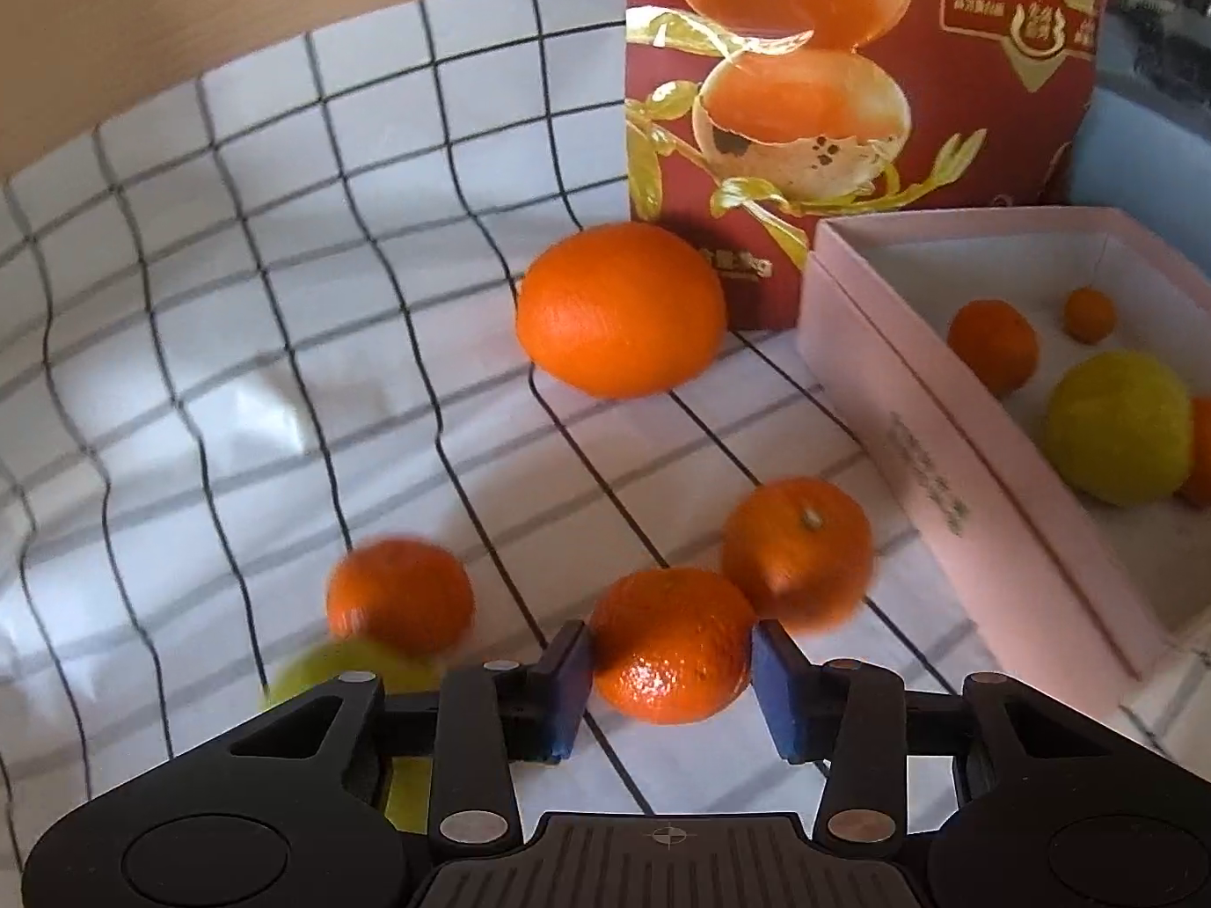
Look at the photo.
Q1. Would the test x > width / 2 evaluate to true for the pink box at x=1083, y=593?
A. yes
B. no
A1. A.

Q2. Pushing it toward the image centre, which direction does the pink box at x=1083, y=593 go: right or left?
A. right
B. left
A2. B.

